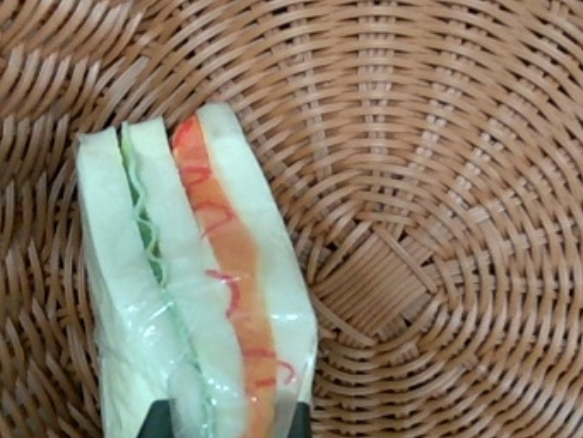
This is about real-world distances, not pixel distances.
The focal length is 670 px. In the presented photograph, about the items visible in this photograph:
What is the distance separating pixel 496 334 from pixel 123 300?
12.6cm

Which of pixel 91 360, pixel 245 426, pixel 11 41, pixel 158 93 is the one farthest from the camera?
pixel 91 360

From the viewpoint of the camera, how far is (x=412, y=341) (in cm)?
22.4

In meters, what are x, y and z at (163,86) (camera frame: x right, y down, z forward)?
(-0.041, -0.042, 0.209)

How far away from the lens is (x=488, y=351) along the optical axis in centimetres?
22.3

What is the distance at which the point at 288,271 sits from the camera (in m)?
0.166

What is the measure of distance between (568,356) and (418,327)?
50mm

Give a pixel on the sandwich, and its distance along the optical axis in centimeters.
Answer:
[195,336], 15.2 centimeters

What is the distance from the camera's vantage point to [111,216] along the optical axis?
173 mm

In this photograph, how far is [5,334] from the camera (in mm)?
214

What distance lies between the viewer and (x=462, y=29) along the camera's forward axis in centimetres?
20.6

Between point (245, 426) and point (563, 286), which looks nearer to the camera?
point (245, 426)

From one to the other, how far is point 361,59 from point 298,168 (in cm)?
4.0

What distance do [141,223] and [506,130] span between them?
117 millimetres

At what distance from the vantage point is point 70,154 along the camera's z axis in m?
0.215

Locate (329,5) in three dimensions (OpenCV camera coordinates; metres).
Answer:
(0.012, -0.066, 0.205)

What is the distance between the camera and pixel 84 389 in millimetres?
229

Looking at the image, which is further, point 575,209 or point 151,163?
point 575,209
